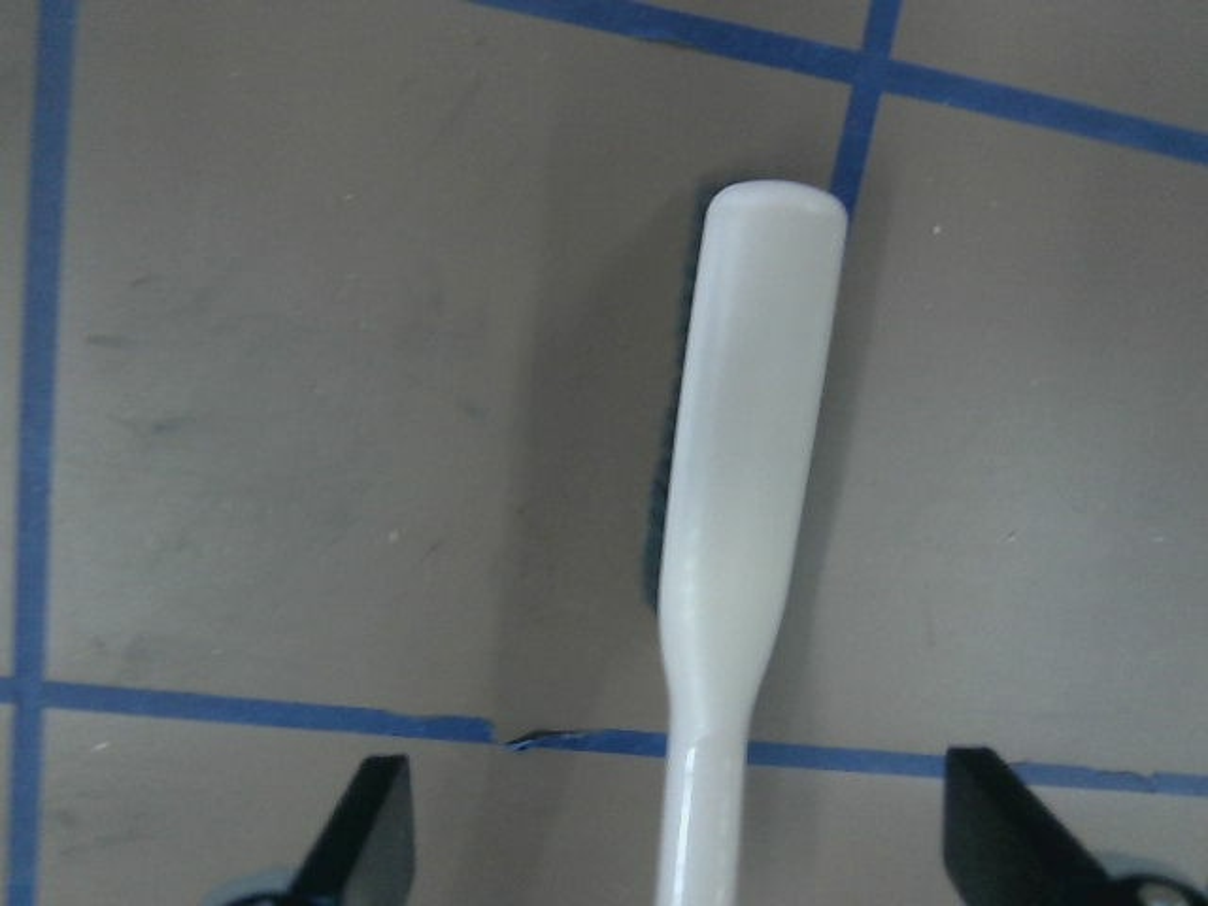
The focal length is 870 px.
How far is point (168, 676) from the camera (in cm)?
29.4
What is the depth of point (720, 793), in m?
0.26
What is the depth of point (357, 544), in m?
0.29
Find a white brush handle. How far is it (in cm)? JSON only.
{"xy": [774, 234], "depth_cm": 24.1}
